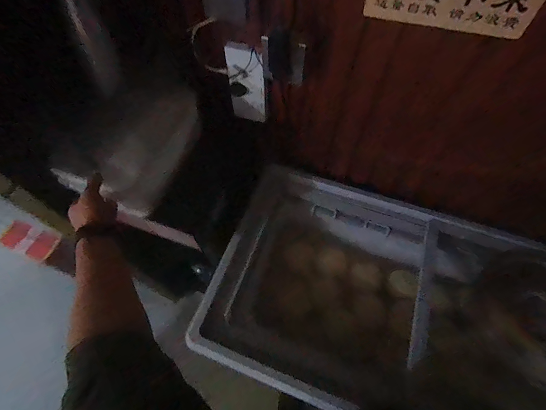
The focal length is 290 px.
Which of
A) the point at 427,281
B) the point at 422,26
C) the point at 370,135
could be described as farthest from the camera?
the point at 427,281

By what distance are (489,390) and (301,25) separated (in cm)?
99.7

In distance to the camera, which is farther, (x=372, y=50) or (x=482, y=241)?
(x=482, y=241)

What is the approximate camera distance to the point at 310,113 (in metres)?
0.730

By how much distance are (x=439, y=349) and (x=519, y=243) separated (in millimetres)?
362

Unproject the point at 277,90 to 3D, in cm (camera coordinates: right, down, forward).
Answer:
(1.2, -27.5, 69.7)

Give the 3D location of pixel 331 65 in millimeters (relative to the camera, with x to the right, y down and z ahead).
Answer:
(126, -299, 619)

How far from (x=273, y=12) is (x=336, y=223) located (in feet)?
1.873

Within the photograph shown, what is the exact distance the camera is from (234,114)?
752mm

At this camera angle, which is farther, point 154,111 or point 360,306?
point 360,306

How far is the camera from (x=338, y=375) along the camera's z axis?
815 mm

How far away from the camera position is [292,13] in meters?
0.559

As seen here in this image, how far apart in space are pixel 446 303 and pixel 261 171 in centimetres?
64.9

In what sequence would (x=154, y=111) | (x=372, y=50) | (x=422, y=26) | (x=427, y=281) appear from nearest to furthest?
1. (x=422, y=26)
2. (x=372, y=50)
3. (x=154, y=111)
4. (x=427, y=281)

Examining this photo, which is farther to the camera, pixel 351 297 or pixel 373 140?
pixel 351 297

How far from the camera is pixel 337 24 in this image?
21.22 inches

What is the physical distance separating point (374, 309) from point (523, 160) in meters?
0.539

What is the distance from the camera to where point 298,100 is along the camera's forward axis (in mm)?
708

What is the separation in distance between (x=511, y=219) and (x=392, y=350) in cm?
47.6

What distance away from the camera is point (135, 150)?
0.642 meters

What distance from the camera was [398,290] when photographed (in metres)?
0.862

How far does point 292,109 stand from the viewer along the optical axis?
0.727 metres

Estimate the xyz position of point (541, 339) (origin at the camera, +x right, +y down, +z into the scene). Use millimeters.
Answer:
(663, 333, 711)
